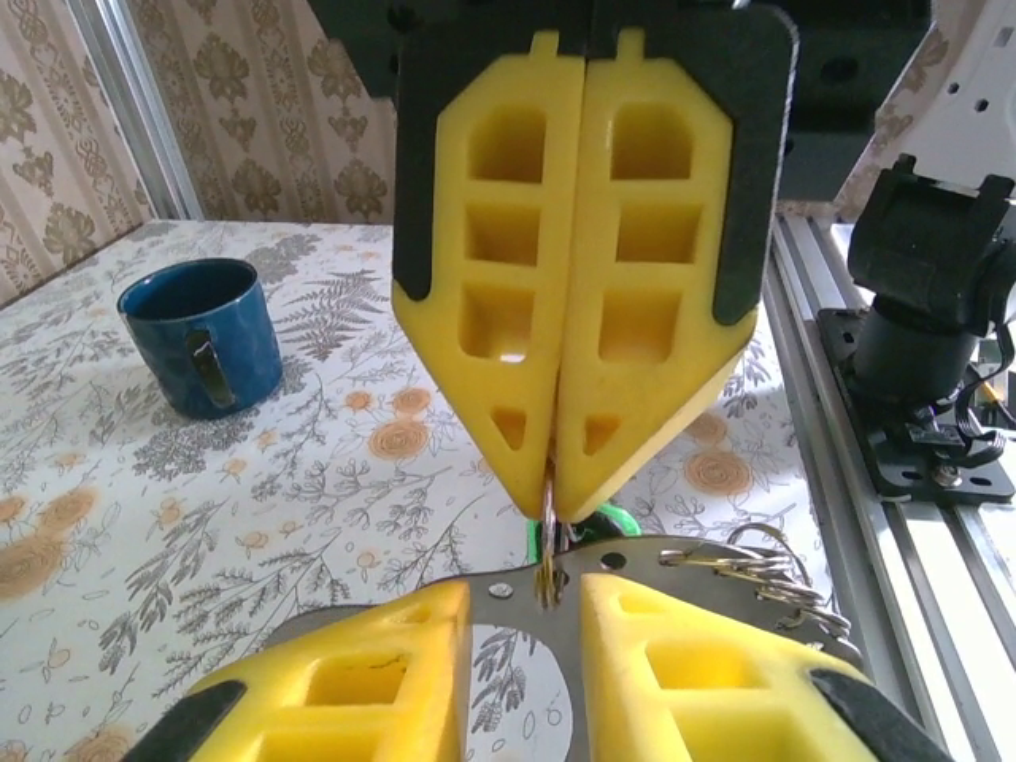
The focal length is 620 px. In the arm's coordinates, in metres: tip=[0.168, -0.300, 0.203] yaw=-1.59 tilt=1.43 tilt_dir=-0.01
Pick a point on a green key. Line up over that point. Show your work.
Green key: at (618, 521)
Spot straight below the gripper: (530, 649)
Offset right in the picture ≈ 0.017 m
Offset up in the picture ≈ 0.019 m
Picture right, in the arm's axes = (cos(yaw), sin(yaw)) = (cos(-1.59), sin(-1.59)) = (-0.019, -1.000)
Picture up, in the arm's axes = (-sin(yaw), cos(yaw)) = (1.000, -0.019)
Move = offset right * picture right + offset up * picture up = 0.017 * (-0.019, -1.000) + 0.019 * (1.000, -0.019) = (0.019, -0.017) m
Goal = tip + move = (0.168, -0.300) + (0.019, -0.017) = (0.187, -0.317) m
Length of the move = sqrt(0.019^2 + (-0.017)^2) = 0.025 m
Already lined up (within 0.02 m)? 0.025 >= 0.02, so no
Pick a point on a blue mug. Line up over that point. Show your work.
Blue mug: at (199, 337)
Spot straight below the gripper: (530, 649)
Offset right in the picture ≈ -0.205 m
Offset up in the picture ≈ 0.271 m
Picture right, in the arm's axes = (cos(yaw), sin(yaw)) = (cos(-1.59), sin(-1.59)) = (-0.019, -1.000)
Picture up, in the arm's axes = (-sin(yaw), cos(yaw)) = (1.000, -0.019)
Move = offset right * picture right + offset up * picture up = -0.205 * (-0.019, -1.000) + 0.271 * (1.000, -0.019) = (0.275, 0.200) m
Goal = tip + move = (0.168, -0.300) + (0.275, 0.200) = (0.443, -0.100) m
Length of the move = sqrt(0.275^2 + 0.200^2) = 0.340 m
Already lined up (within 0.02 m)? 0.340 >= 0.02, so no
